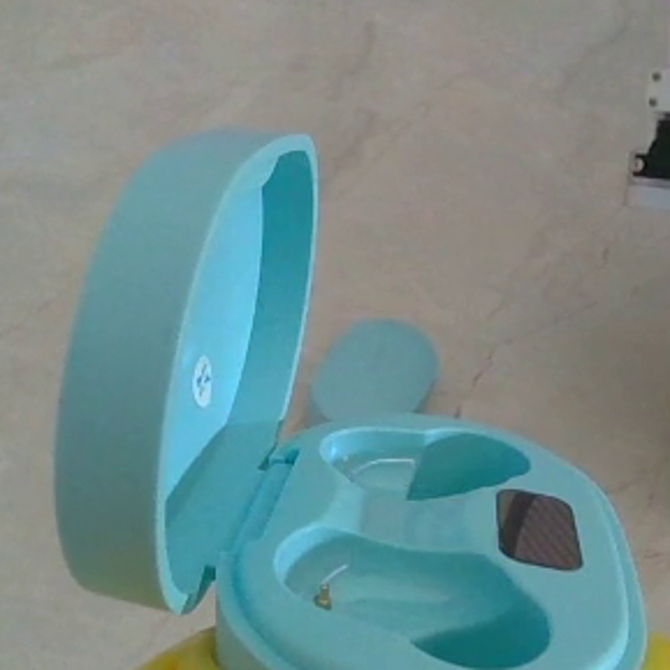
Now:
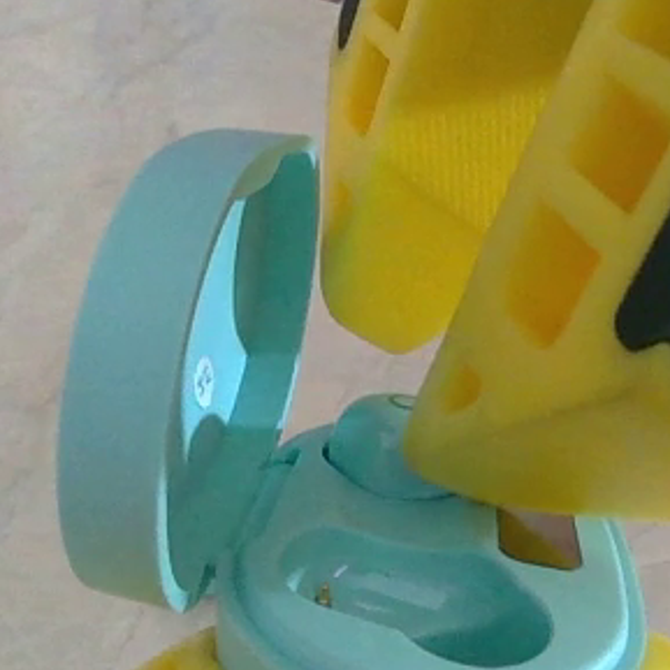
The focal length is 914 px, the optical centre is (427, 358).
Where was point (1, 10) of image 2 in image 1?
out of view
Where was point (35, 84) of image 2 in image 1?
out of view
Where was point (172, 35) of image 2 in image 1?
out of view
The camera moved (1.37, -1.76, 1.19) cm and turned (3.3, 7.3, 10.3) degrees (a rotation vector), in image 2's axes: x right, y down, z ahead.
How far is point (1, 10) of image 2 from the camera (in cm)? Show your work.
Match in image 1: out of view, so can't triangulate
Depth by eye ≈ 62.3 cm
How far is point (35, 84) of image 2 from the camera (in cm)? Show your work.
Match in image 1: out of view, so can't triangulate
Depth by eye ≈ 55.9 cm
